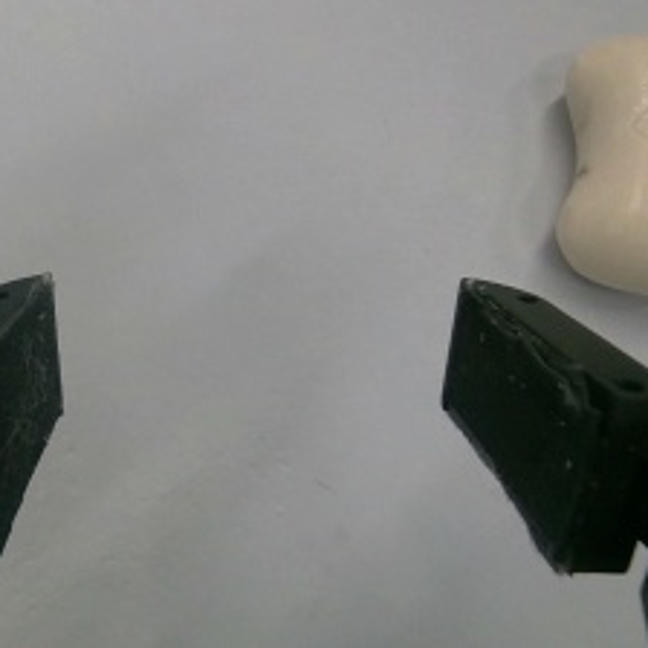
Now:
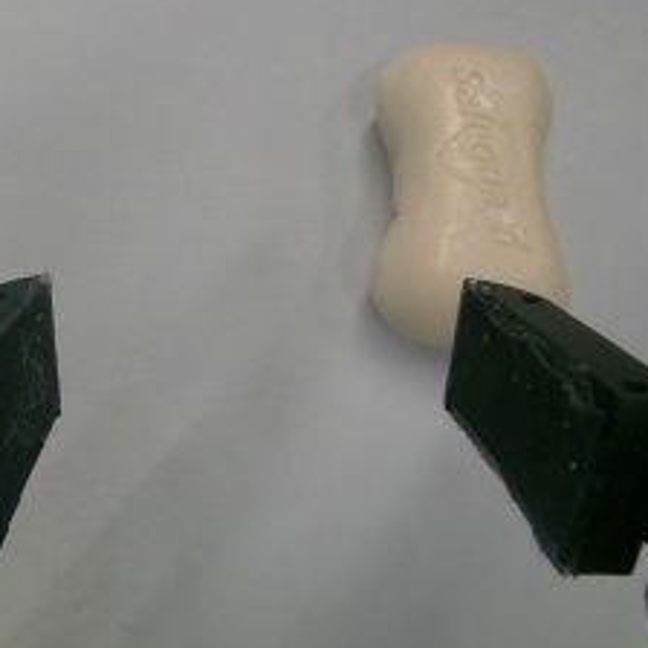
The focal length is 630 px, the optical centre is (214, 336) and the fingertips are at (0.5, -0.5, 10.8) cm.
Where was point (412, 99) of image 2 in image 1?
[608, 77]
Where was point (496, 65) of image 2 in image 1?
out of view
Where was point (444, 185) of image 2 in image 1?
[638, 147]
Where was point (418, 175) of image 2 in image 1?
[611, 139]
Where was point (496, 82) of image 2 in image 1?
out of view
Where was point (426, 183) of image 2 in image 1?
[620, 145]
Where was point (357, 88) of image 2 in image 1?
[540, 73]
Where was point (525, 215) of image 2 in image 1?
out of view
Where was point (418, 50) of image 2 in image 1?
[612, 39]
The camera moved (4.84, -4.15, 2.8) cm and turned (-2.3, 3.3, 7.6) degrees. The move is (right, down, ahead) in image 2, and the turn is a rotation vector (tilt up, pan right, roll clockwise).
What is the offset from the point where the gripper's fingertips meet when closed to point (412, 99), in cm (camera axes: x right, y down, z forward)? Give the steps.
In image 1: (608, 77)
Lens distortion: small
With the camera's turn undone = (608, 77) rotated by (2.3, -3.3, -7.6) degrees = (528, 9)
Disparity in x = 528 − 412 = 116 px
Pixels from centre = 528 − 214 = 314 px
Depth = (focal length × move right − pixels from centre × move ahead) ÷ disparity = (630 × 4.84 − 314 × 2.8) ÷ 116 = (3049.2 − 879.2) ÷ 116 = 2170 ÷ 116 = 18.7 cm
Right of the camera = (x − centre x) × depth ÷ focal length = (412 − 214) × 18.7 ÷ 630 = 5.9 cm
Down from the camera = (y − centre y) × depth ÷ focal length = (99 − 336) × 18.7 ÷ 630 = -7.0 cm
From the fingertips = (right, down, depth) − fingertips = (5.9, -7.0, 18.7) − (0.5, -0.5, 10.8) = (5.4, -6.5, 7.9) cm
Between the fingers? no
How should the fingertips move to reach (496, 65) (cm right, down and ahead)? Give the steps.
In image 1: out of view, so can't triangulate
Depth ≈ 17.8 cm
Right of the camera = (x − centre x) × depth ÷ focal length = (496 − 214) × 17.8 ÷ 630 = 8.0 cm
Down from the camera = (y − centre y) × depth ÷ focal length = (65 − 336) × 17.8 ÷ 630 = -7.7 cm
From the fingertips = (right, down, depth) − fingertips = (8.0, -7.7, 17.8) − (0.5, -0.5, 10.8) = (7.5, -7.2, 7.0) cm
Between the fingers? no
